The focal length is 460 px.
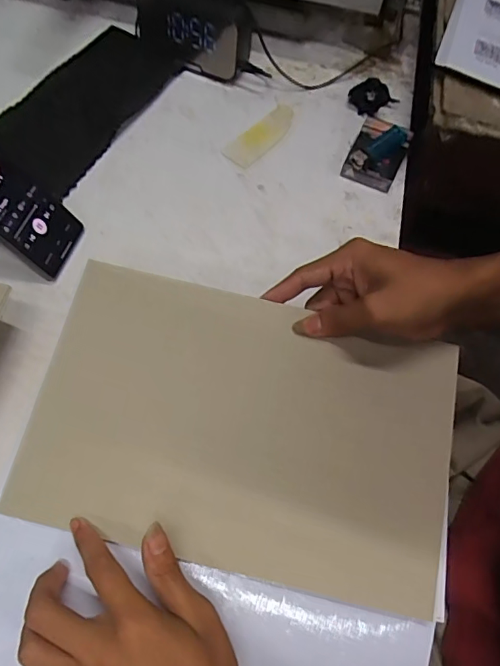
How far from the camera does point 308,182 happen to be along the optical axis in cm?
58.4

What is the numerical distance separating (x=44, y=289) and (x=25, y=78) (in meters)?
0.346

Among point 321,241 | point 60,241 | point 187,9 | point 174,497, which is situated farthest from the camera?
point 187,9

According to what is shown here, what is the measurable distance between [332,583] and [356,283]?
21.1cm

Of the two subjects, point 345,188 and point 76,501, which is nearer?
point 76,501

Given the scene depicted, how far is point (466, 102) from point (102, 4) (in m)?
0.548

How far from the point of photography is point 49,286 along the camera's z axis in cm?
46.8

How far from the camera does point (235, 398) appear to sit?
35.2cm

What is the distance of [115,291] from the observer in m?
0.379

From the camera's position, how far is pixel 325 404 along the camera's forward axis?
1.151 ft

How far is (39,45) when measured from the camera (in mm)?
682

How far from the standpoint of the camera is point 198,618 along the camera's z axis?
252 mm

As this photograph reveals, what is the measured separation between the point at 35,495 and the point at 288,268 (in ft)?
1.078

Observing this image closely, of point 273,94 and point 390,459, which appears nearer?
point 390,459

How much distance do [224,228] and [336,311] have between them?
0.224m

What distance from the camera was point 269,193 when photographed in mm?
568

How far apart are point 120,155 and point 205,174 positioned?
0.100m

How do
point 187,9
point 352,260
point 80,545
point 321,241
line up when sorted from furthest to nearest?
point 187,9 > point 321,241 > point 352,260 > point 80,545

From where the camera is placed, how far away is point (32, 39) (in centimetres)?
69.2

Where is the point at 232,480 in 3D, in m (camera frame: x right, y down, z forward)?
(-0.013, 0.108, 0.322)

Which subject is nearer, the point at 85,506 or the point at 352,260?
the point at 85,506

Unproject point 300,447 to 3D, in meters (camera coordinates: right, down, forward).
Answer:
(0.036, 0.086, 0.335)

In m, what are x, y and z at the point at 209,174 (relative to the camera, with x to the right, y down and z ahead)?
(-0.050, -0.180, 0.581)
